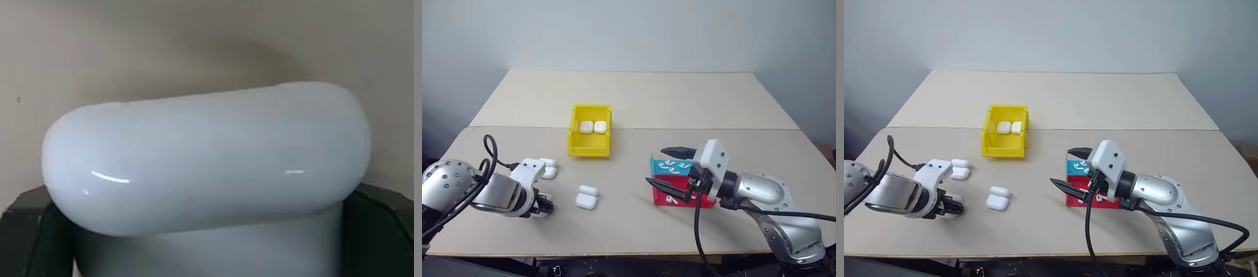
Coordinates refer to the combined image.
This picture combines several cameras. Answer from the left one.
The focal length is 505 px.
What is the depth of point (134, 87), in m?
0.098
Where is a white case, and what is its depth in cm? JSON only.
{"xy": [207, 204], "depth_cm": 7.7}
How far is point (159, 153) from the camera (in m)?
0.075
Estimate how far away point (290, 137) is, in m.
0.075
